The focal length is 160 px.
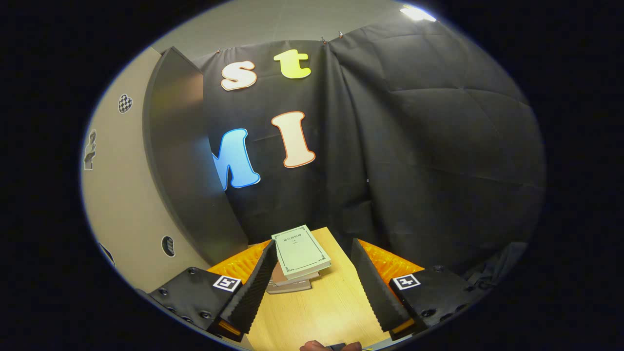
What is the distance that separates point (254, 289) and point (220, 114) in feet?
2.40

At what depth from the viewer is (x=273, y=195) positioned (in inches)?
27.82

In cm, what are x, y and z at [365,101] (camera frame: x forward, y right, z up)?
(60.7, 24.3, 40.8)

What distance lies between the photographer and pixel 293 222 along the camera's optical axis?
2.514ft

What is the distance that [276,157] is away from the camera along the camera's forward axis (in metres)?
0.68

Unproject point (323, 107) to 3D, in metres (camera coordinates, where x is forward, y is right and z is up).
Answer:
(0.691, 0.054, 0.395)

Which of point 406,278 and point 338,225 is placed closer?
point 406,278

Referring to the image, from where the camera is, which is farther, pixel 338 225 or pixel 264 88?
pixel 338 225

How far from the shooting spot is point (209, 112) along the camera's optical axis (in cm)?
52.8

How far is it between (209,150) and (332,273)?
655mm

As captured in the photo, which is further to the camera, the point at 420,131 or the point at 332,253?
the point at 332,253

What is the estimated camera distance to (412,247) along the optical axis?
580 millimetres

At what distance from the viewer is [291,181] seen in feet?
2.36

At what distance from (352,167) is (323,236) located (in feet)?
1.32

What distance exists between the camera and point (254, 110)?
0.60 metres

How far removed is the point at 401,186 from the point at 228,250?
70.2 cm

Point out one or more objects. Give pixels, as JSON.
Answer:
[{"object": "wooden table", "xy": [321, 317]}]

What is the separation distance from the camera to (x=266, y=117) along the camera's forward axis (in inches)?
24.80
